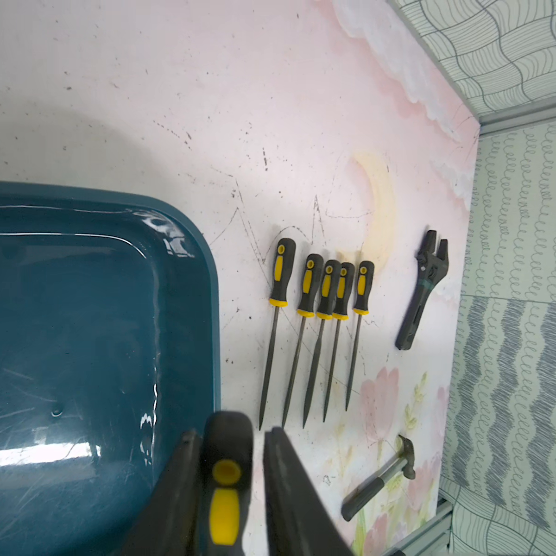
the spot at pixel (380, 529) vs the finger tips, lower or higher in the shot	Lower
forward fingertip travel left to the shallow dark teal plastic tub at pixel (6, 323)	87mm
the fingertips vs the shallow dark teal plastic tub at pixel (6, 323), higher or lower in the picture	Lower
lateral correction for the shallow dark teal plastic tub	Left
